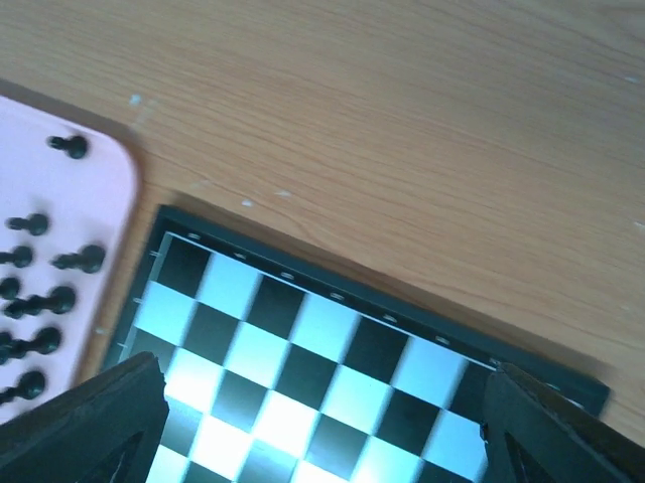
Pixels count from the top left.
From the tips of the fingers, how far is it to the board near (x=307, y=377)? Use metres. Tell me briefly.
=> My estimate: 0.146 m.
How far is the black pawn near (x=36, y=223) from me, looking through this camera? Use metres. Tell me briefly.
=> Estimated at 0.265 m.
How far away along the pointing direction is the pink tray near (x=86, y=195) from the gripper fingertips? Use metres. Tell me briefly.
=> Something like 0.180 m.
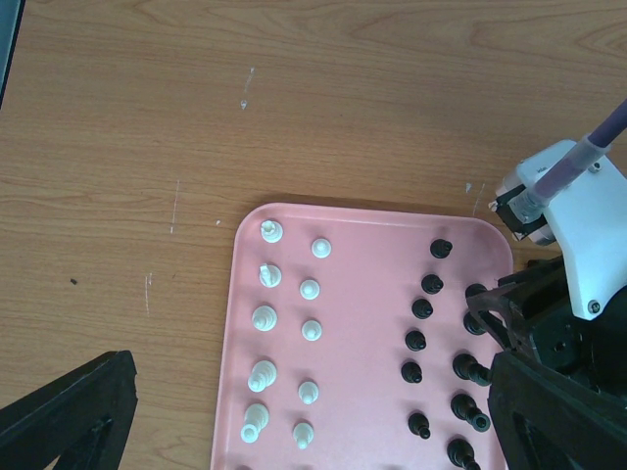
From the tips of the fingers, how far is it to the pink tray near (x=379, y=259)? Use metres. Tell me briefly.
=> My estimate: 0.224 m.
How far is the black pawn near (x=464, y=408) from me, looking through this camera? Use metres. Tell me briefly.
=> Estimated at 0.287 m.
